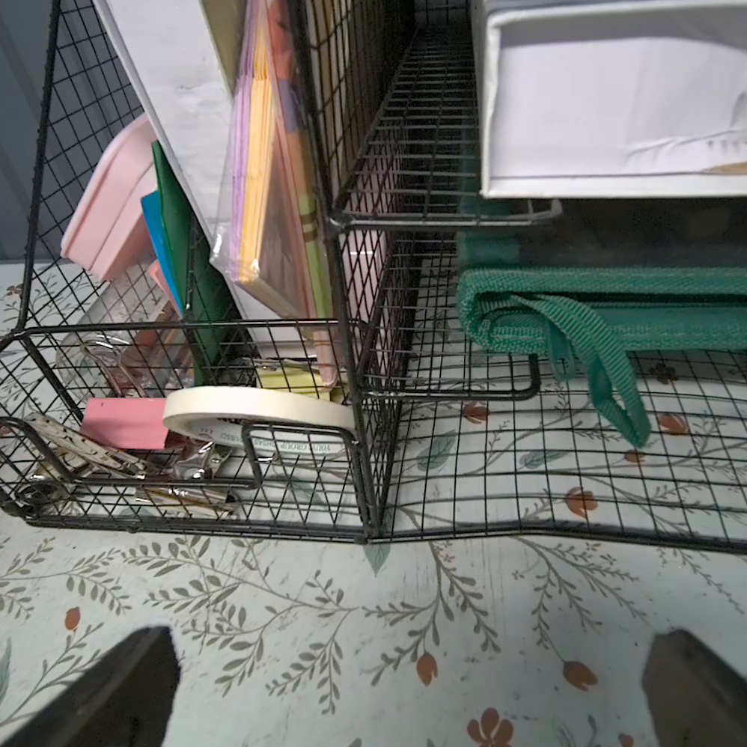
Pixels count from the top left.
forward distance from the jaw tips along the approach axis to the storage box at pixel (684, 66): 0.08 m
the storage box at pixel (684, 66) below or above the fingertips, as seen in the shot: Above
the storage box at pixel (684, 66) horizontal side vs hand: Right
